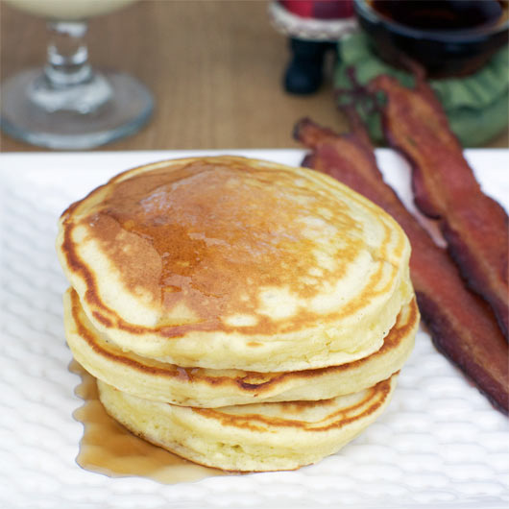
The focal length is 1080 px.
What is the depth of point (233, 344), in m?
0.286
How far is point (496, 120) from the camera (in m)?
0.484
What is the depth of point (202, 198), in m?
0.323
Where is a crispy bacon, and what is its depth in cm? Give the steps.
Pixel: (449, 190)
Opposite edges: (388, 77), (507, 338)
Span in pixels = √((507 − 388)² + (338 − 77)²) = 287 px
Real span ≈ 10.6 cm
Distance from the camera = focal length × real span / span in pixels = 1080 × 10.6 / 287 = 39.9 cm
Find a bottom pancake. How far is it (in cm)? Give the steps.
Pixel: (250, 428)
Opposite edges: (117, 420), (379, 414)
Span in pixels = √((379 − 117)² + (420 − 414)²) = 262 px
Real span ≈ 7.3 cm
Distance from the camera = focal length × real span / span in pixels = 1080 × 7.3 / 262 = 30.1 cm
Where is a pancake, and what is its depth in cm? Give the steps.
Pixel: (235, 266)
Opposite edges: (57, 246), (411, 286)
Span in pixels = √((411 − 57)² + (286 − 246)²) = 356 px
Real span ≈ 10.1 cm
Distance from the camera = focal length × real span / span in pixels = 1080 × 10.1 / 356 = 30.6 cm
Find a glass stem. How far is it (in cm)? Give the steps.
Pixel: (67, 55)
Opposite edges: (67, 21), (67, 86)
Span in pixels = 86 − 21 = 65 px
Real span ≈ 3.1 cm
Distance from the camera = focal length × real span / span in pixels = 1080 × 3.1 / 65 = 51.5 cm
